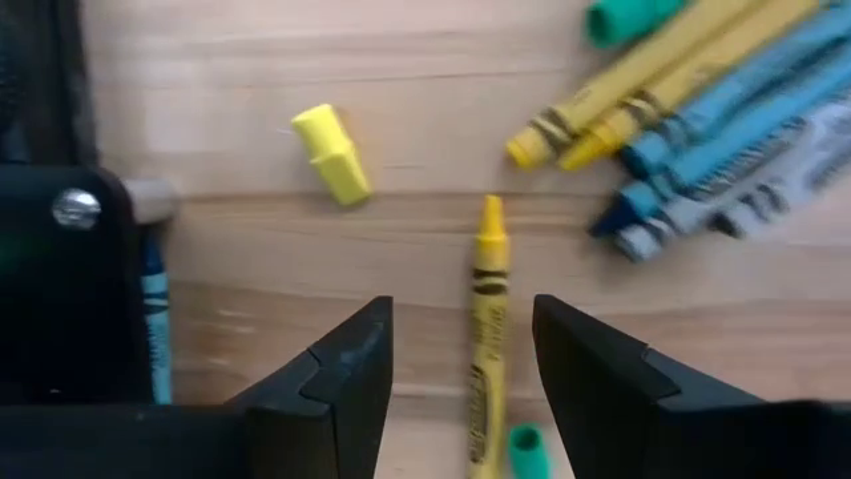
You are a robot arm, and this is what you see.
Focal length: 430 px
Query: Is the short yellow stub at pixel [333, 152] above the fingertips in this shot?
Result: yes
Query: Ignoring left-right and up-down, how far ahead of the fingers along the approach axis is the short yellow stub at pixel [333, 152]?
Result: approximately 1.0 cm
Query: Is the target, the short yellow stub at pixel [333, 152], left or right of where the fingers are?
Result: left
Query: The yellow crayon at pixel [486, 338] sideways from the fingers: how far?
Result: 0.5 cm to the right
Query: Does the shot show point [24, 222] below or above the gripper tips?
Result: above
